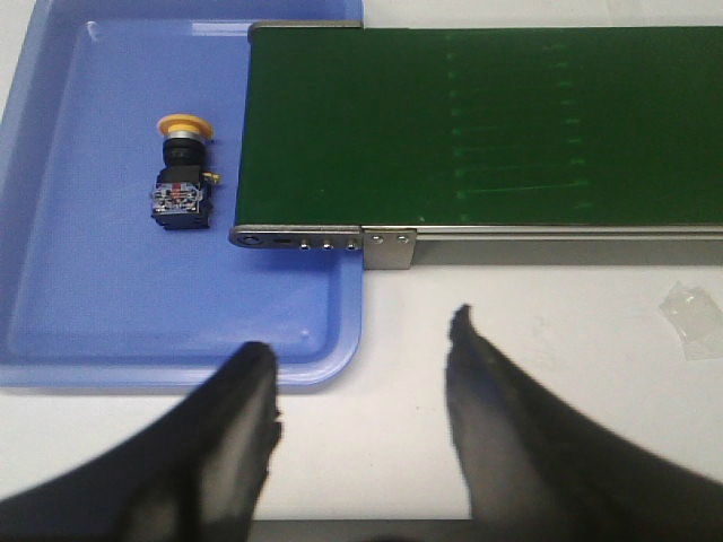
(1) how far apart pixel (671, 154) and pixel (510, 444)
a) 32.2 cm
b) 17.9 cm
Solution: a
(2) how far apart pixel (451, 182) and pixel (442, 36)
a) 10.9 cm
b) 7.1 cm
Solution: a
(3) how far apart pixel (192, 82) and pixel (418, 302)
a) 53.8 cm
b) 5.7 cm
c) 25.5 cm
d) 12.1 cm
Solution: c
